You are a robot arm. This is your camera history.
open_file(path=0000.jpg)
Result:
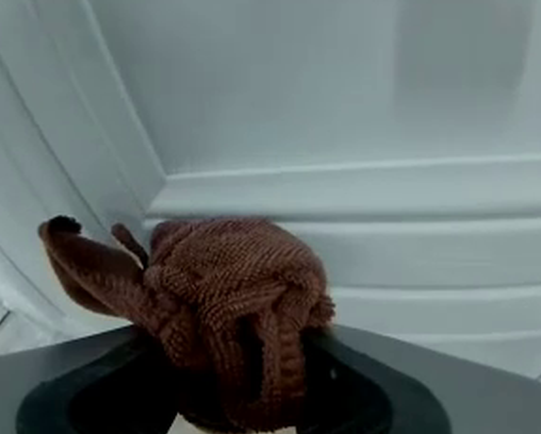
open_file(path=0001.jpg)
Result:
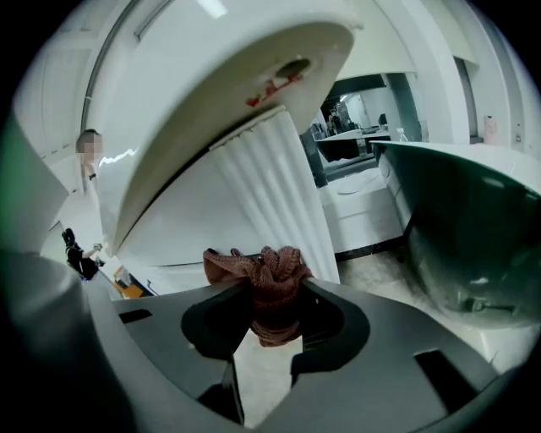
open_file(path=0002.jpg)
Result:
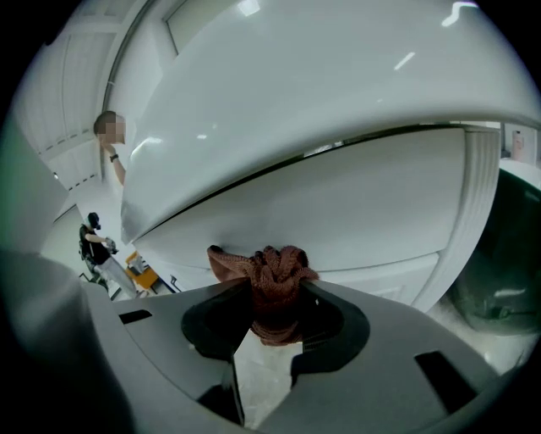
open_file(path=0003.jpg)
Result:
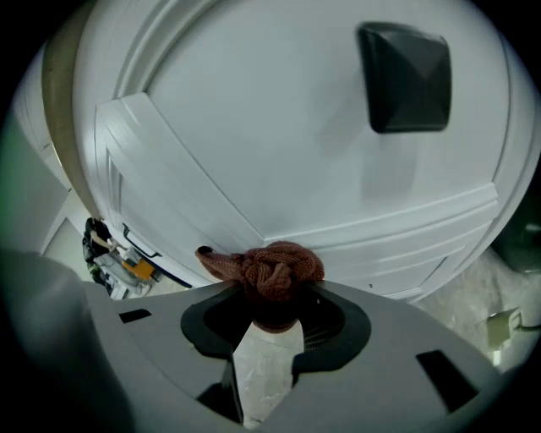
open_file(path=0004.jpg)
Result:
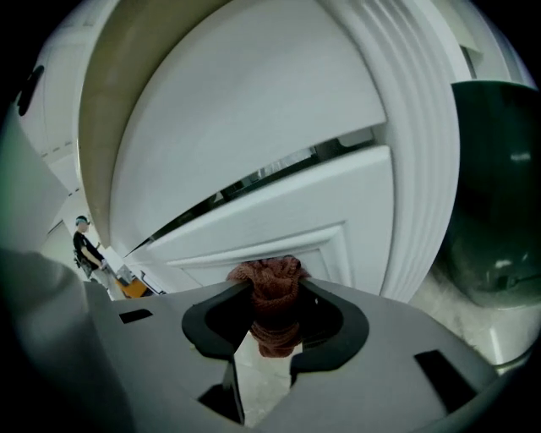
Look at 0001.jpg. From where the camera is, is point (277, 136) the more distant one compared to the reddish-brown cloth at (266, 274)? no
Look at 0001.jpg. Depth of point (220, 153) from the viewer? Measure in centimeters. 7
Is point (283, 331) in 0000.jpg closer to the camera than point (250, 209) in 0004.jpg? no
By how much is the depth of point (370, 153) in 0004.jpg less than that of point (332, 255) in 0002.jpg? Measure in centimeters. 5
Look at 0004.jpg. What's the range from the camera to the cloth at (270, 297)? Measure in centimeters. 9
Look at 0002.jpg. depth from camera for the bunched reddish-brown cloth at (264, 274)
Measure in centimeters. 9
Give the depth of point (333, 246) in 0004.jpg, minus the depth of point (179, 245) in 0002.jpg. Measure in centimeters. -9
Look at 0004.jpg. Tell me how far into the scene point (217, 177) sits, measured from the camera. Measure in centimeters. 7
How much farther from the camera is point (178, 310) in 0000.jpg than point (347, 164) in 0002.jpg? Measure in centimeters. 3
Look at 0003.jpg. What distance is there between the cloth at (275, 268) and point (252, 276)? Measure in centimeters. 2
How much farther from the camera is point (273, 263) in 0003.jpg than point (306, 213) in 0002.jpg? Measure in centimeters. 2
